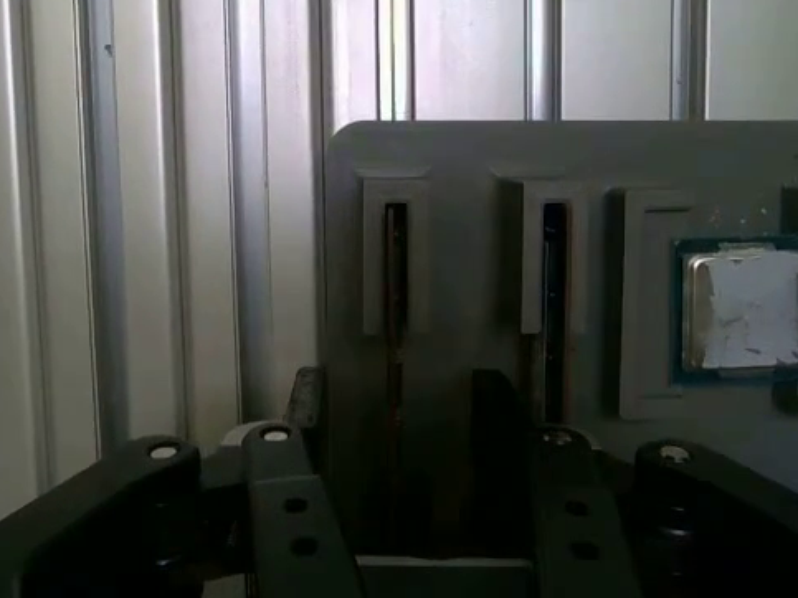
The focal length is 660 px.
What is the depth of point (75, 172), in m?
0.17
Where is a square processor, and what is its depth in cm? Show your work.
Position in the image: (744, 306)
Edges: (745, 238), (745, 379)
Span in pixels = 379 - 238 = 141 px
Physical span ≈ 3.5 cm
Depth = focal length * physical span / span in pixels = 660 * 3.5 / 141 = 16.4 cm
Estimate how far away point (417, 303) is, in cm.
15.1
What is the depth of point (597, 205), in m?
0.16
